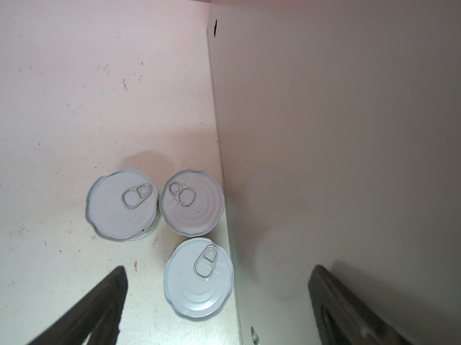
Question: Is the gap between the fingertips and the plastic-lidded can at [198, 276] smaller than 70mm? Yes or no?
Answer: no

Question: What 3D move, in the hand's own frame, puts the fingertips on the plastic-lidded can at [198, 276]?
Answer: 17mm to the left, 100mm down, 74mm forward

